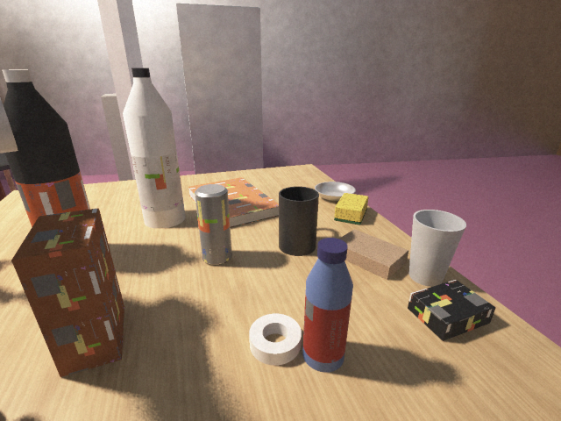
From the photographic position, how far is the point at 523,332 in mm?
423

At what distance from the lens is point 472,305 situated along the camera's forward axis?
427 mm

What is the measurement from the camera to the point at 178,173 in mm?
672

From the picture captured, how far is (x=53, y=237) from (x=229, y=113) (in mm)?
1347

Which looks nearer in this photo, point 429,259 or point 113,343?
point 113,343

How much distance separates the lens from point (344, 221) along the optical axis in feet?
2.321

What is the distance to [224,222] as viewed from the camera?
0.531 meters

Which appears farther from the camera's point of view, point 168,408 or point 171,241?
point 171,241

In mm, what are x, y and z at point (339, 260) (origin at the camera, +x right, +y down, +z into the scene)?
(58, 50, 316)

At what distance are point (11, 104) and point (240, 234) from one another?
0.412m

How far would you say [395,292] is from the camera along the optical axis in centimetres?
49.5

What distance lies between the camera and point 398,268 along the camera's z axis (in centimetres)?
54.7

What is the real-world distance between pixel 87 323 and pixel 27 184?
10.61 inches

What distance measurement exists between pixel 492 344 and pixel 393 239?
26.7 cm

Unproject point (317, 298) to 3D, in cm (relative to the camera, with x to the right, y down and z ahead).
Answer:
(3.8, 9.0, 32.8)

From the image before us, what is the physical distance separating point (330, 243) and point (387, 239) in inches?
14.06

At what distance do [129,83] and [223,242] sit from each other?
3.710 ft

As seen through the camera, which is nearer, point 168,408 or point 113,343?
point 168,408

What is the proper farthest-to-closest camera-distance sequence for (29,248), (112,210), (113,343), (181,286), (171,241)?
(112,210)
(171,241)
(181,286)
(113,343)
(29,248)

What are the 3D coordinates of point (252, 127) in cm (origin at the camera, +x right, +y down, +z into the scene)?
(-14.2, -42.5, 164.1)

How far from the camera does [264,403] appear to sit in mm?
334

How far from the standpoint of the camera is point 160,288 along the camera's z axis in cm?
50.2

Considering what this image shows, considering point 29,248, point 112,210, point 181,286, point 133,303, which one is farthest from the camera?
point 112,210
